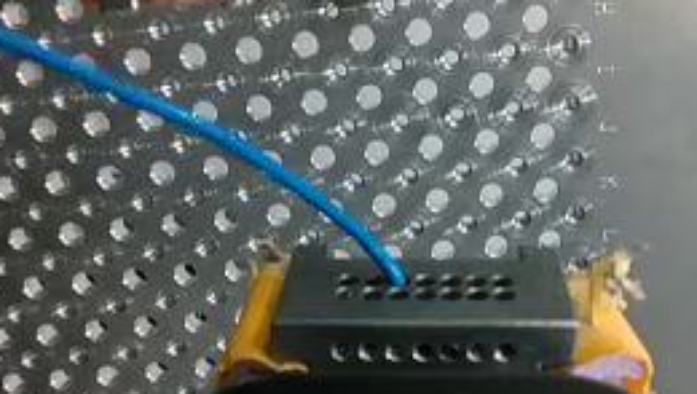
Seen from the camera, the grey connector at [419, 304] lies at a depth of 12 cm.
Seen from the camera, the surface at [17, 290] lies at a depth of 33 cm.
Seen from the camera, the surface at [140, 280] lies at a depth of 33 cm.
